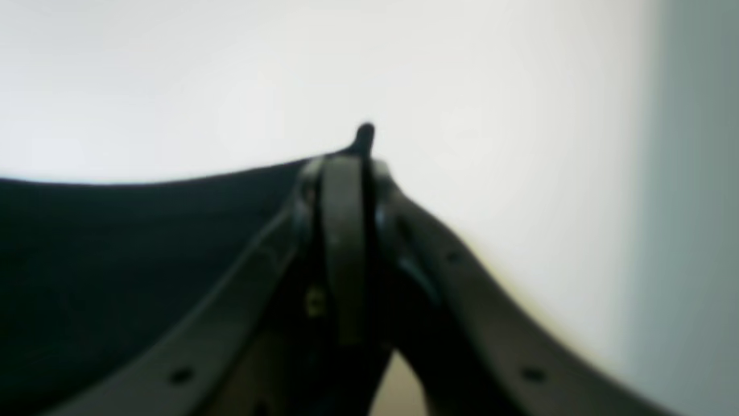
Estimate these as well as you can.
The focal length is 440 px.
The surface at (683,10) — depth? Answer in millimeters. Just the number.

191

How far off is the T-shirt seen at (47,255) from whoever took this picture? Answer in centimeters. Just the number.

14.4

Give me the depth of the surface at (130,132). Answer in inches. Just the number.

6.2

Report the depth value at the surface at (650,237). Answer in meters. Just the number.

0.169

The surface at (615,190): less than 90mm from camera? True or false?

false

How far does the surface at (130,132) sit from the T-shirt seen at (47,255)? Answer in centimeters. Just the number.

5.0

